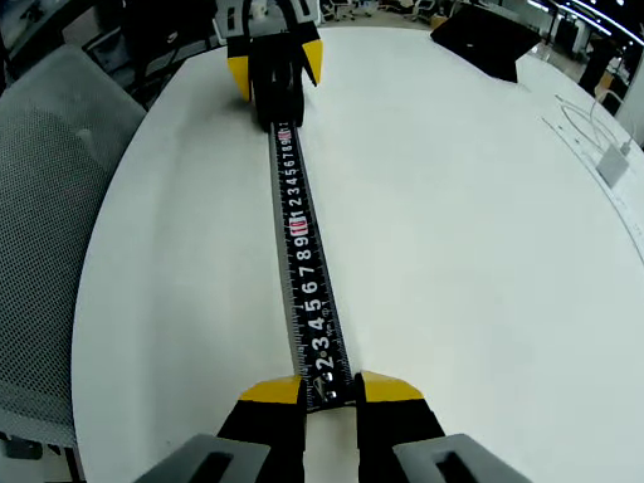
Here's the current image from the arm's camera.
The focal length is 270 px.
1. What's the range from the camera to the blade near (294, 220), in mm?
161 millimeters
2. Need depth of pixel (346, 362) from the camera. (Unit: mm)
118 millimeters
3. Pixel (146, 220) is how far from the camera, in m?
0.187 meters
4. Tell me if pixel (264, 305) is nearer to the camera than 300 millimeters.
yep
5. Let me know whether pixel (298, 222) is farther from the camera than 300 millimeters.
nope
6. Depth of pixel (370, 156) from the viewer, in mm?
208 millimeters
